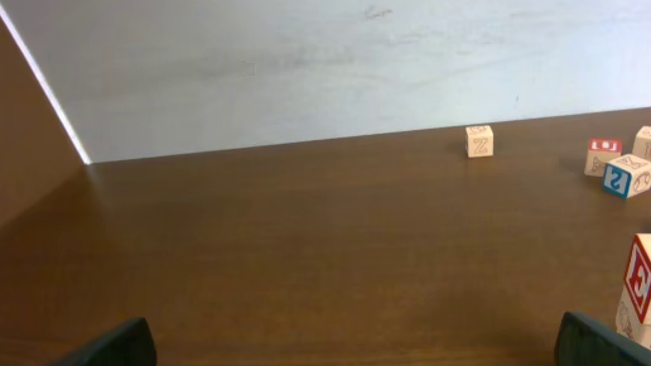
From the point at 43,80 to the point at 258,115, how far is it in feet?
1.13

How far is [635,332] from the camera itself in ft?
0.57

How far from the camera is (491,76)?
558 mm

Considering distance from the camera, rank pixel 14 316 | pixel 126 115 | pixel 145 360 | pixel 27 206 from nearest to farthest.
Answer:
1. pixel 145 360
2. pixel 14 316
3. pixel 27 206
4. pixel 126 115

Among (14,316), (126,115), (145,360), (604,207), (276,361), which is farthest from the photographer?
(126,115)

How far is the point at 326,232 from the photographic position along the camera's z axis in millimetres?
425

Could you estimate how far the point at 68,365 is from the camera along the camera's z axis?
7.3 cm

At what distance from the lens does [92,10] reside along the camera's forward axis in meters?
0.61

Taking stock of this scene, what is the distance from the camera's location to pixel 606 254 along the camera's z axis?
321 millimetres

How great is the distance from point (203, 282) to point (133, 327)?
1.046ft

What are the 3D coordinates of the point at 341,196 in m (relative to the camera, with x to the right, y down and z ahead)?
(0.019, 0.016, 0.484)

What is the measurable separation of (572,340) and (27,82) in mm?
792

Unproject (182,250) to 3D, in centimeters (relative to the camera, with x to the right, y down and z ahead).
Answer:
(-15.1, 7.2, 44.7)

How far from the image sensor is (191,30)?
60.0cm

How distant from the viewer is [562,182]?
1.389 feet

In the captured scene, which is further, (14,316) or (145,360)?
(14,316)

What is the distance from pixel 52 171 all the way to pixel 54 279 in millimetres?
303

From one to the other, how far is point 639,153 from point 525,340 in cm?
29.7

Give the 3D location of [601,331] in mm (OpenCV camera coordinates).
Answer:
(55, 29, 76)

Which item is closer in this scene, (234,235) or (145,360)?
(145,360)

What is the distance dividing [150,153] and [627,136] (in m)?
0.71

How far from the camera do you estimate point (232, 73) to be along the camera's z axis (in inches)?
24.43

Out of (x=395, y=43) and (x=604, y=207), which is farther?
(x=395, y=43)
